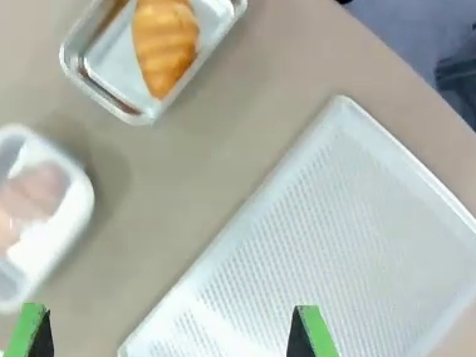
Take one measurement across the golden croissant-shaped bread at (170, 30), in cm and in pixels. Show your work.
True span ≈ 6.9 cm
Edges: (133, 41), (197, 24)
Span in the image = √((197 - 133)² + (41 - 24)²) = 66 px
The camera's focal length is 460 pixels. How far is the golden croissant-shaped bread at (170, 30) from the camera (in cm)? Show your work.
Depth = focal length · true span / span in the image = 460 · 6.9 / 66 = 48.1 cm
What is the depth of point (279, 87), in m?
0.48
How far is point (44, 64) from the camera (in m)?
0.51
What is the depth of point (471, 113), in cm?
127.4
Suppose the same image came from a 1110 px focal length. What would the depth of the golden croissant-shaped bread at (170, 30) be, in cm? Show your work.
Depth = focal length · true span / span in the image = 1110 · 6.9 / 66 = 116.0 cm
